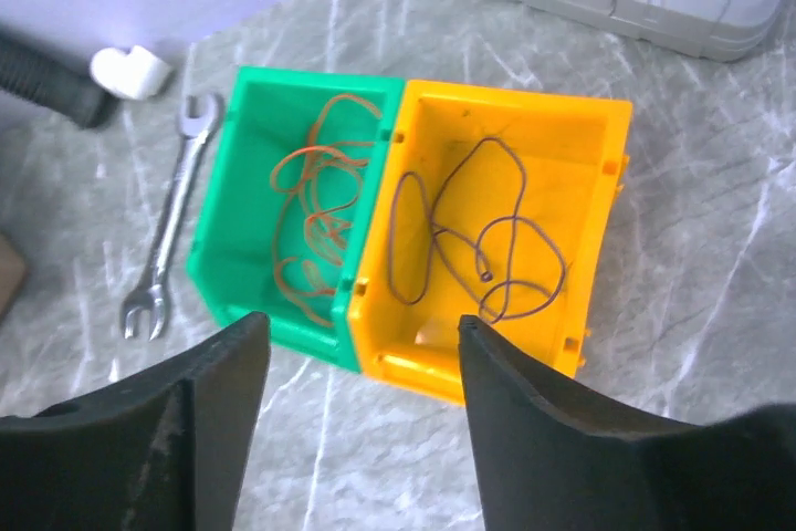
> After spinning the image a full circle, would the yellow bin at <565, 132> lie right or left of centre?
Right
> Because of the yellow bin at <565, 132>, which side of the frame is the risky lane, left or right?
Right
